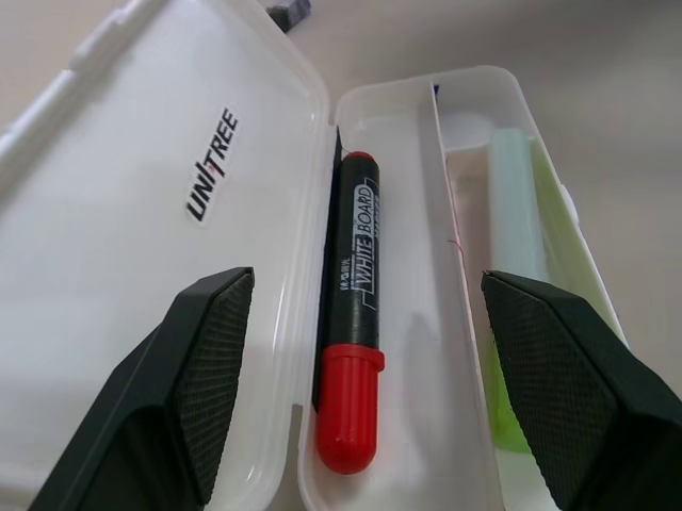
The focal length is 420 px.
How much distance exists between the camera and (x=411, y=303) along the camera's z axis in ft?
0.495

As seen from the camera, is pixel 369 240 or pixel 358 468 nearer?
pixel 358 468

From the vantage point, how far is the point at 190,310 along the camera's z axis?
0.241 ft

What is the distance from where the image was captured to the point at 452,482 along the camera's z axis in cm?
11.2

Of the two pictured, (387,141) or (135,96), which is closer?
(135,96)

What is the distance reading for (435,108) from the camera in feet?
0.650

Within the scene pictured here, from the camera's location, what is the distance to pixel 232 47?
0.169 m

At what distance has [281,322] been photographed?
13.7cm

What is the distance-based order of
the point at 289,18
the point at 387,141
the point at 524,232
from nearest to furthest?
the point at 524,232
the point at 387,141
the point at 289,18

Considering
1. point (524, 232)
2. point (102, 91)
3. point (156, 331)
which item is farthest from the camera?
point (524, 232)

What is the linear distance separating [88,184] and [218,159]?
46 mm

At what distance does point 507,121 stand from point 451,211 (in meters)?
0.069

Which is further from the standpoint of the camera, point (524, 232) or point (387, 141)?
point (387, 141)

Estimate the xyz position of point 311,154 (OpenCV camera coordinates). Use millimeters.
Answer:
(-13, -46, 188)

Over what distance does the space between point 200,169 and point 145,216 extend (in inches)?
1.10

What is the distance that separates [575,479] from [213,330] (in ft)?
0.208

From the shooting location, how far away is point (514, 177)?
0.163 metres

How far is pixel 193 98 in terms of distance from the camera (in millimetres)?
140

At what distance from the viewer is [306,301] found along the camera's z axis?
5.62 inches

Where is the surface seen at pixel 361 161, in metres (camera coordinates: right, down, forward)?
(0.009, -0.040, 0.175)

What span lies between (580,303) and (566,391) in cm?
1.6

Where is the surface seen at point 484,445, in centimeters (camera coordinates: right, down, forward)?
(3.8, 5.1, 11.2)

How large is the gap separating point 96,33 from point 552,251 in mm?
158
